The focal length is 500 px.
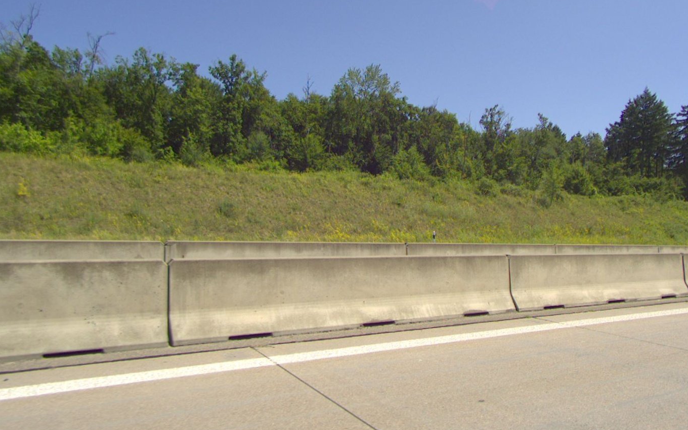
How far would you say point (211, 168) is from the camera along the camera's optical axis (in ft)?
121

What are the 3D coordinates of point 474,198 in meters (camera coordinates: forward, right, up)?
(47.73, 12.55, 1.54)

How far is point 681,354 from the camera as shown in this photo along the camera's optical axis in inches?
227

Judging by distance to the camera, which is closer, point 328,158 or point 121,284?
point 121,284

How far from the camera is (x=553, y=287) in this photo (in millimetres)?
9672

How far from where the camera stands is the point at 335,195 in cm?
3980

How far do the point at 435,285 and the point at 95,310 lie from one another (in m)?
5.07

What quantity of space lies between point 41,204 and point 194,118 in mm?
40413

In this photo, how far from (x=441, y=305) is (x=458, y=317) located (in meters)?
0.39

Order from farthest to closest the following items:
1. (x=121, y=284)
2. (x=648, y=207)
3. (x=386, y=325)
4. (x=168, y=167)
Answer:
(x=648, y=207) → (x=168, y=167) → (x=386, y=325) → (x=121, y=284)

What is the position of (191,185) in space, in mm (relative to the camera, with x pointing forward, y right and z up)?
(34431, -10428, 1947)

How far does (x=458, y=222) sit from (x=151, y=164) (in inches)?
975

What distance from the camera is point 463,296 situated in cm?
848

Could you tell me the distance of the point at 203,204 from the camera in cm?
3286

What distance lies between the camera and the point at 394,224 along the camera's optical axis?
125ft

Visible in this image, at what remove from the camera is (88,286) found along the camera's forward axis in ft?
18.7

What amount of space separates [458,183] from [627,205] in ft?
82.5

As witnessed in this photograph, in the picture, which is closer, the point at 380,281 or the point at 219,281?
the point at 219,281

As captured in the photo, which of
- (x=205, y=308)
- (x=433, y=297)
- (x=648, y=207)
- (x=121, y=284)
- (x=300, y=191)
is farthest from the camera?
(x=648, y=207)

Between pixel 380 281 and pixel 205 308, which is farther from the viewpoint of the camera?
pixel 380 281

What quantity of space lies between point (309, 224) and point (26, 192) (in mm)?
16888

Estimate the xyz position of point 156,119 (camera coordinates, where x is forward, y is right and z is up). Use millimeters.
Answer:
(65745, -24572, 12063)

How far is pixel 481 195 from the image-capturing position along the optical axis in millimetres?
49243
